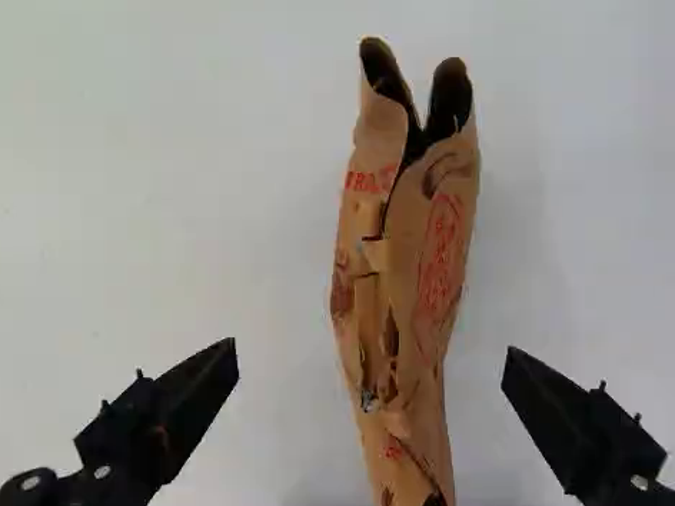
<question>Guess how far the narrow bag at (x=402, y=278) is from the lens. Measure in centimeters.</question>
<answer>22.2 centimeters.</answer>
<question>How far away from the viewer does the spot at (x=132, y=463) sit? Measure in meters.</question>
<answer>0.111 meters.</answer>
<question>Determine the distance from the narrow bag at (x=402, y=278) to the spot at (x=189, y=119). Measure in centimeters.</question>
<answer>44.7 centimeters.</answer>
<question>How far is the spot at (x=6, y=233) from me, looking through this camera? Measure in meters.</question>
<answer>0.590 meters.</answer>
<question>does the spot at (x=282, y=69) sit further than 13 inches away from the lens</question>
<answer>Yes.</answer>
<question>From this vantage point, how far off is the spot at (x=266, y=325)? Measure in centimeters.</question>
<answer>57.1 centimeters.</answer>
